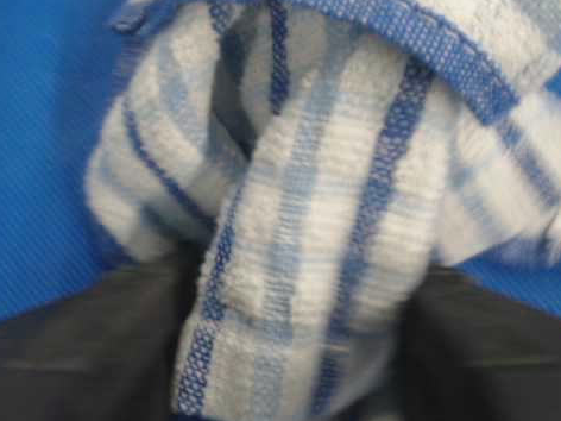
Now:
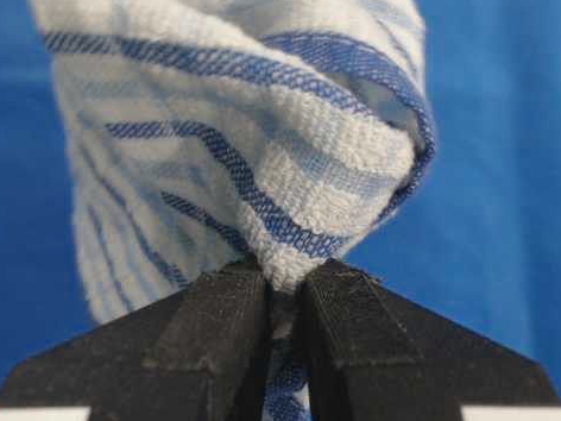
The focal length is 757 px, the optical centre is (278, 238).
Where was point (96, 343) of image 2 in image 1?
on the gripper
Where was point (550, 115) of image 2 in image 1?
out of view
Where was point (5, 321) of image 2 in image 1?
out of view
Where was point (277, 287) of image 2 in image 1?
moved
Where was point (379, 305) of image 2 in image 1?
on the gripper
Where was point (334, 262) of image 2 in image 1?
on the gripper
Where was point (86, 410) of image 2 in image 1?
on the gripper
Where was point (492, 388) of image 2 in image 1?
on the gripper
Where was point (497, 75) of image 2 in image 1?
out of view
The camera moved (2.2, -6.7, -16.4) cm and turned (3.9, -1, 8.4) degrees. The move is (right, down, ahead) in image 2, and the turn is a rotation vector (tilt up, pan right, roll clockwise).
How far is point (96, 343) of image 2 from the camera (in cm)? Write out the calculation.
Same point in image 1: it moves with the camera, so can't triangulate
Estimated depth: about 10.1 cm
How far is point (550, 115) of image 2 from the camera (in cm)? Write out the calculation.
Same point in image 1: out of view, so can't triangulate
Estimated depth: about 37.5 cm
